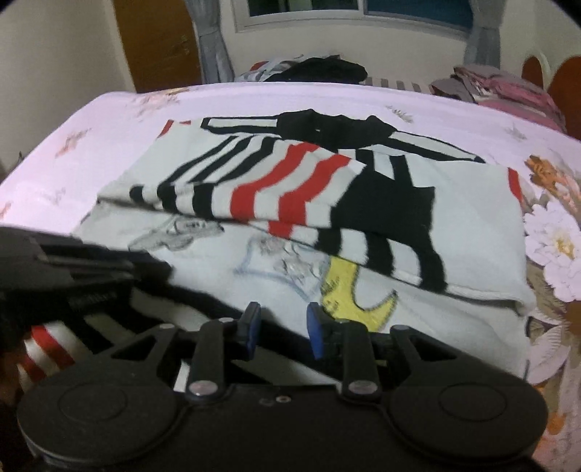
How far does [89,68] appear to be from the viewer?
4.898ft

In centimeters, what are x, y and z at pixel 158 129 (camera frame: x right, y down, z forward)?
(-22.7, -21.2, 41.5)

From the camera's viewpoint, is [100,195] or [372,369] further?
[100,195]

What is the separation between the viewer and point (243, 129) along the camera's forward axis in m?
0.35

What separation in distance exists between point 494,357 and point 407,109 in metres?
0.39

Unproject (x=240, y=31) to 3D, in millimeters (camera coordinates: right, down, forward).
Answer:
(-321, -1548, 1466)

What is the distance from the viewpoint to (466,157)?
258 mm

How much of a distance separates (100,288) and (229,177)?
161 millimetres

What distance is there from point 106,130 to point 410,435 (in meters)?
0.68

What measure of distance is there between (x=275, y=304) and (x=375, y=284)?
0.07 meters

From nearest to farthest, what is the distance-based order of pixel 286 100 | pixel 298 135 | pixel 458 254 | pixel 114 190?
pixel 458 254 < pixel 114 190 < pixel 298 135 < pixel 286 100

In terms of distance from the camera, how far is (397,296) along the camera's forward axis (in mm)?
160

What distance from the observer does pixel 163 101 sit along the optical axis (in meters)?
0.53

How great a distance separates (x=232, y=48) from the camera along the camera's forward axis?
61.63 inches

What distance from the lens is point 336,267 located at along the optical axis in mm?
181

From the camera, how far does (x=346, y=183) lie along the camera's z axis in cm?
22.2

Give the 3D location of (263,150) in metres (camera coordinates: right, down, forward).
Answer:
(-0.023, -0.100, 0.266)

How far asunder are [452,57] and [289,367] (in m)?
1.96

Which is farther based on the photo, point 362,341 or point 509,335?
point 509,335

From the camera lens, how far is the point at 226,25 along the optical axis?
1438 mm

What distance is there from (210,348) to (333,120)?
34.1 centimetres

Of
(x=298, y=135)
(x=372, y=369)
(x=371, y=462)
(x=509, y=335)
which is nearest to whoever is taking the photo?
(x=371, y=462)

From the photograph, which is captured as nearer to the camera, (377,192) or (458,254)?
(458,254)
